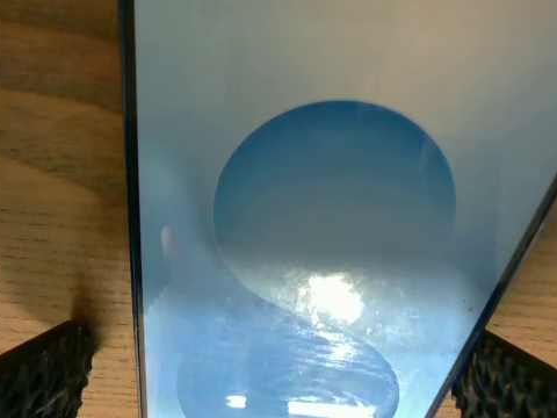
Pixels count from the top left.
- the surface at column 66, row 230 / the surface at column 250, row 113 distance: 48 mm.
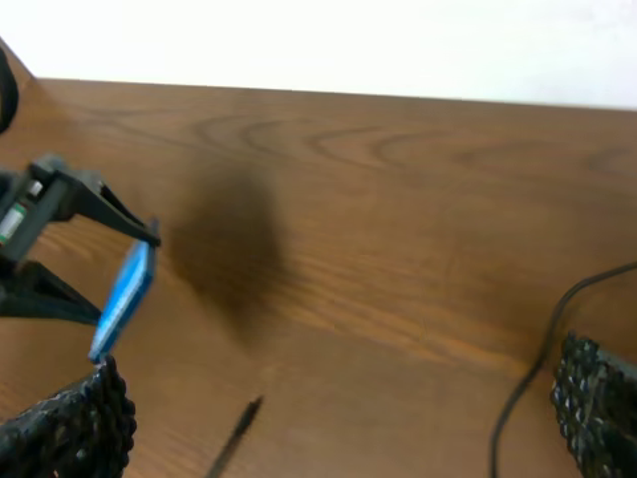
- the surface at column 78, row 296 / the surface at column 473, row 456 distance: 332 mm.
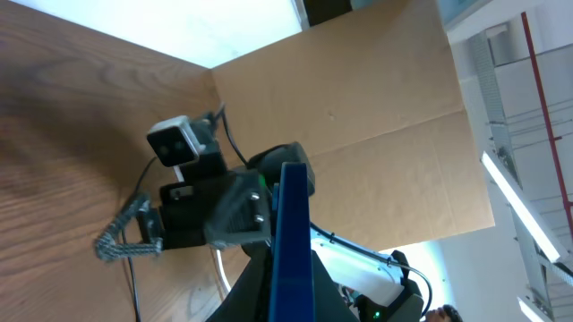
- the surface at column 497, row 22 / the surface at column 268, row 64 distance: 2709 mm.
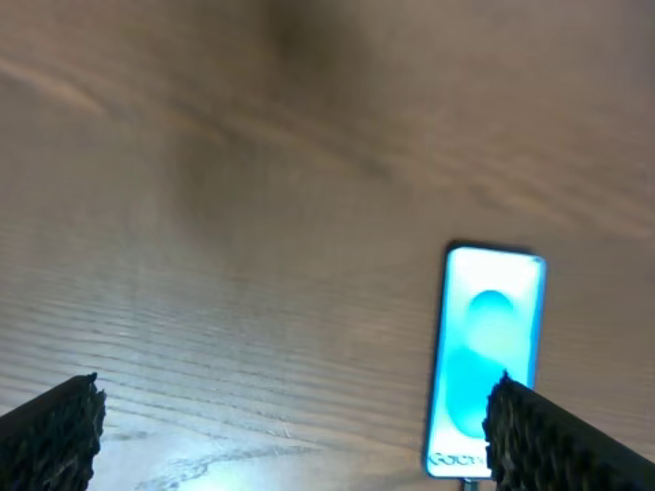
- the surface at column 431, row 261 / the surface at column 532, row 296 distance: 79 mm.
